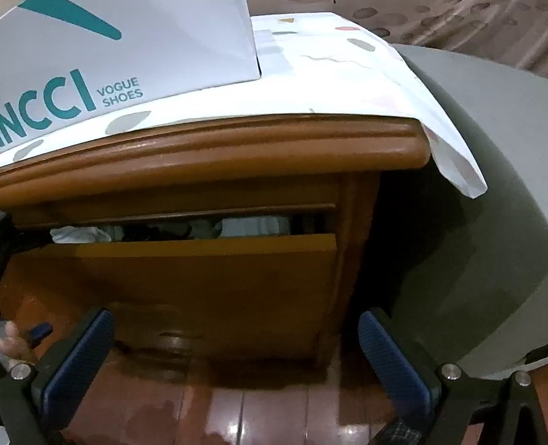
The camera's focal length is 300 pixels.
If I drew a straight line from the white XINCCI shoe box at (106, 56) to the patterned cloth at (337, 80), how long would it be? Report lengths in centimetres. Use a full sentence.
As the crow flies, the white XINCCI shoe box at (106, 56) to the patterned cloth at (337, 80) is 15.7 cm.
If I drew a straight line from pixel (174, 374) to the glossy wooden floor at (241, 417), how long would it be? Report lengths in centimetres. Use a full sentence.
As the crow flies, pixel (174, 374) to the glossy wooden floor at (241, 417) is 15.8 cm.
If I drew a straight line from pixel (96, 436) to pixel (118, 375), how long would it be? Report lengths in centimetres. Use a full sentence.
As the crow flies, pixel (96, 436) to pixel (118, 375) is 15.3 cm.
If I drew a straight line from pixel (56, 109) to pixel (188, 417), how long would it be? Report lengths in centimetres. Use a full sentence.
As the crow flies, pixel (56, 109) to pixel (188, 417) is 52.7 cm.
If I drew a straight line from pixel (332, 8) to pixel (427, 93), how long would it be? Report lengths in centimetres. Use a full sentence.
As the crow flies, pixel (332, 8) to pixel (427, 93) is 30.4 cm.
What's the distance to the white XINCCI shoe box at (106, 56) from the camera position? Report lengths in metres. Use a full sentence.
The white XINCCI shoe box at (106, 56) lies at roughly 0.156 m from the camera.
